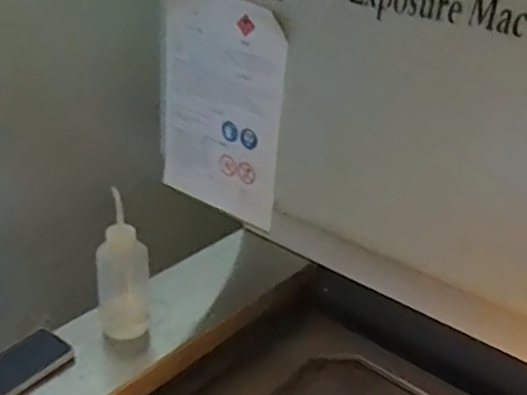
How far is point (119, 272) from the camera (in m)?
0.834
